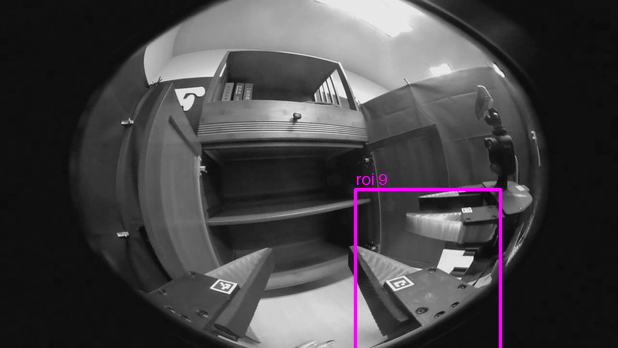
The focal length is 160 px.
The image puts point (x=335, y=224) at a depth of 0.791 metres.
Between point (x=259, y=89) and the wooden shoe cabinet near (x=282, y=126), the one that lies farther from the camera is point (x=259, y=89).
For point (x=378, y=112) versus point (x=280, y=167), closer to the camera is point (x=280, y=167).
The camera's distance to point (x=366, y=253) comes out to 0.114 metres.
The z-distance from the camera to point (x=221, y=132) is 0.362 metres.
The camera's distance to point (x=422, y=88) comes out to 0.810 metres.
